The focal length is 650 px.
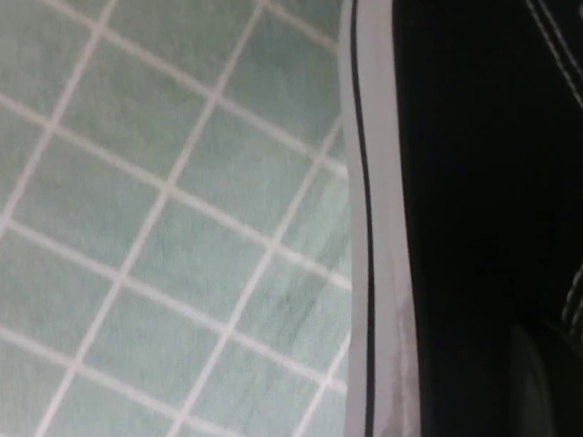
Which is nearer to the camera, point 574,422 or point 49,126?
point 574,422

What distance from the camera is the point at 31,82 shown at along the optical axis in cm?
24.6

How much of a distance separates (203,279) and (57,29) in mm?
112

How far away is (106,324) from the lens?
0.874ft

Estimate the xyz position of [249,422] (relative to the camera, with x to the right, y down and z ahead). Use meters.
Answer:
(-0.018, 0.088, 0.281)

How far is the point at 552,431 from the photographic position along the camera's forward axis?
0.253 ft

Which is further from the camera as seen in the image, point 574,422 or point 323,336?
point 323,336

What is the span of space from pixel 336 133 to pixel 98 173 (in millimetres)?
96

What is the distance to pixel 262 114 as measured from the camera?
25.9 centimetres

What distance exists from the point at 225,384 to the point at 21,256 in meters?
0.098

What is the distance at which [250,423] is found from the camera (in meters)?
0.282

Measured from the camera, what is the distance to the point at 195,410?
0.277 m

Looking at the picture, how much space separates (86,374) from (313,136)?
13.5 cm

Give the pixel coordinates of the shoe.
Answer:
[471,126]

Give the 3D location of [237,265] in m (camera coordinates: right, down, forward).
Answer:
(-0.022, 0.019, 0.269)

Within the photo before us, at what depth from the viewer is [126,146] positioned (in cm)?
25.5

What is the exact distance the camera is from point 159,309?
0.268 meters
